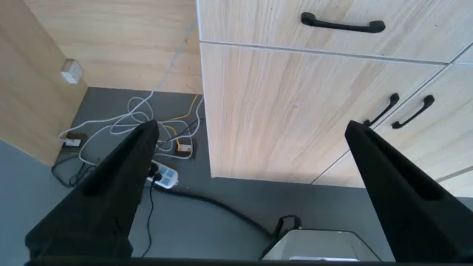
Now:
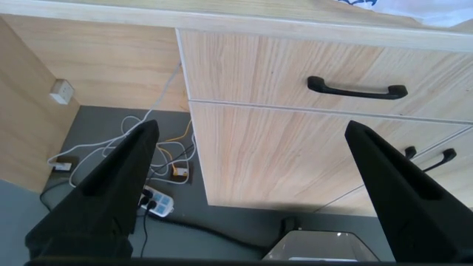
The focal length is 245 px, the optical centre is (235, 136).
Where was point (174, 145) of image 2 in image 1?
[177, 124]
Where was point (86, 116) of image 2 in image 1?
[94, 97]
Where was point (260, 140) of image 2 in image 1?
[261, 89]
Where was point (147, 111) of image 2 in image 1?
[151, 91]
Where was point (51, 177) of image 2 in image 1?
[62, 152]
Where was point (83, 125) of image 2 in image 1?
[91, 104]
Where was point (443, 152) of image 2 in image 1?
[424, 100]
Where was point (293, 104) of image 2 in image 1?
[289, 44]
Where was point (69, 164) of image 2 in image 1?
[79, 140]
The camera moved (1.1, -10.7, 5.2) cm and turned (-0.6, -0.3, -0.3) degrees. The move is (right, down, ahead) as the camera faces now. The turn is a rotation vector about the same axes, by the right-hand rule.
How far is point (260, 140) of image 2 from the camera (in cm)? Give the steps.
Same point in image 1: (261, 89)
Lens distortion: small
Without the rotation = (261, 89) rotated by (0.6, 0.3, 0.3) degrees = (263, 86)
Shift in y = 86 - 140 = -54 px
Pixels from centre = 86 - 136 = -50 px
Depth = (focal length * move down - pixels from centre * move ahead) / shift = (245 * (-10.7) - (-50) * 5.2) / (-54) = (-2621.5 - (-260)) / (-54) = -2361.5 / (-54) = 43.7 cm
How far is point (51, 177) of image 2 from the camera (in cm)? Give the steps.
Same point in image 1: (62, 152)
Lens distortion: small
Without the rotation = (62, 152) rotated by (0.6, 0.3, 0.3) degrees = (64, 148)
Shift in y = 148 - 177 = -29 px
Pixels from centre = 148 - 136 = 12 px
Depth = (focal length * move down - pixels from centre * move ahead) / shift = (245 * (-10.7) - 12 * 5.2) / (-29) = (-2621.5 - 62.4) / (-29) = -2683.9 / (-29) = 92.5 cm
